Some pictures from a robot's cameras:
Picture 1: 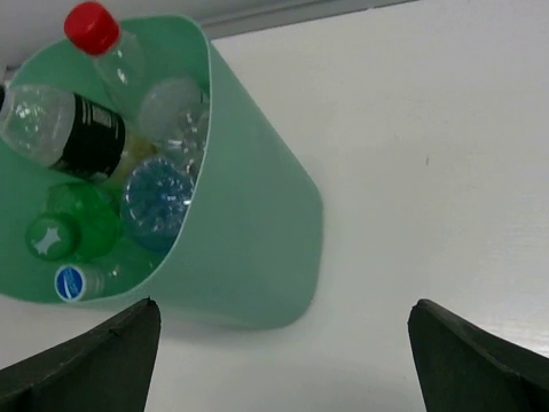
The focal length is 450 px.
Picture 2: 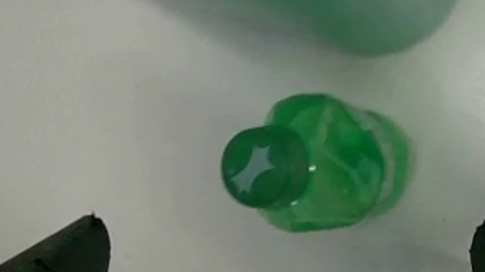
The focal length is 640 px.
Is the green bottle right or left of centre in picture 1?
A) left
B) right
A

